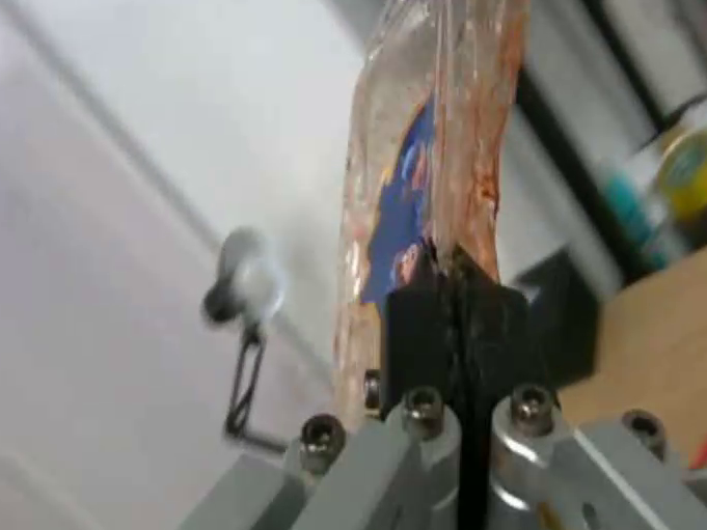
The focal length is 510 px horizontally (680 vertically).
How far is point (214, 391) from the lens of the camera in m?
1.320

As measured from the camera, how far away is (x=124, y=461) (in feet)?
4.038

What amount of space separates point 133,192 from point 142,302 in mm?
248

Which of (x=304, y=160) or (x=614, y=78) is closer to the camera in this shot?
(x=304, y=160)

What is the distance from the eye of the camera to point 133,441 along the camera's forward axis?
1.250 meters

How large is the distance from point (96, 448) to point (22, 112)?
0.568m

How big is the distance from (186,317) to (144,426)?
23.5 centimetres

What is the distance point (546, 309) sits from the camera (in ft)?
2.280

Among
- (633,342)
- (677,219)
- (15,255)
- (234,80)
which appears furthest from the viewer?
(15,255)

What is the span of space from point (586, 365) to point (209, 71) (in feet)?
2.246

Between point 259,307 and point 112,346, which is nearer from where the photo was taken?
point 259,307

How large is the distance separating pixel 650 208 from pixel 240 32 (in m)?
0.848

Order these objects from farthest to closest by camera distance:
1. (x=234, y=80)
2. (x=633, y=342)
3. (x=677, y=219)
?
(x=677, y=219) > (x=234, y=80) > (x=633, y=342)

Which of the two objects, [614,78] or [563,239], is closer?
[563,239]

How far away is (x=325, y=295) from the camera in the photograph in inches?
39.84

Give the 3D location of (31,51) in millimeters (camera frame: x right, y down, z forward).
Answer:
(-607, -304, 1018)

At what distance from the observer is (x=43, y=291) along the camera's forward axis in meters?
1.180

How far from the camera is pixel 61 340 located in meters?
1.219

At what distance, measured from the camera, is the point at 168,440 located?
1.282 meters

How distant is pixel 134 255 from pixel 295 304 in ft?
1.308

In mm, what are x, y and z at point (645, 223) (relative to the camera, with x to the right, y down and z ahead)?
(607, -65, 999)

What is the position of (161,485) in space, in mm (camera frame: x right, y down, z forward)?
(-459, 400, 1252)

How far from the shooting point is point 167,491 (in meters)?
1.256
